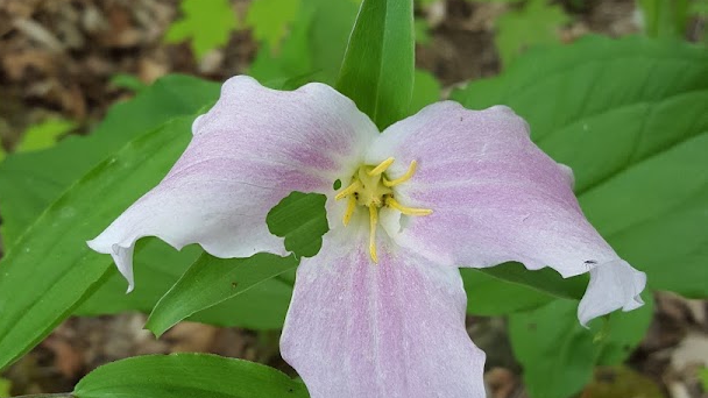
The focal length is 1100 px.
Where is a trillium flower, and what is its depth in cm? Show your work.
Position in the image: (382, 248)
Opposite edges: (181, 156), (634, 307)
Apparent size = sqrt((634 - 181)**2 + (307 - 156)**2) = 478 px
Actual size ~ 7.4 cm
Distance = focal length * actual size / apparent size = 1100 * 7.4 / 478 = 17.0 cm
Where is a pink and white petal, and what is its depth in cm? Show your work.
Position in the image: (246, 171)
Opposite edges: (105, 253), (352, 105)
Apparent size = sqrt((352 - 105)**2 + (253 - 105)**2) = 288 px
Actual size ~ 4.4 cm
Distance = focal length * actual size / apparent size = 1100 * 4.4 / 288 = 16.8 cm
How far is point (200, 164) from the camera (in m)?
0.165
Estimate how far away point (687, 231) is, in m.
0.223
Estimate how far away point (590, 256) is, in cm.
16.2
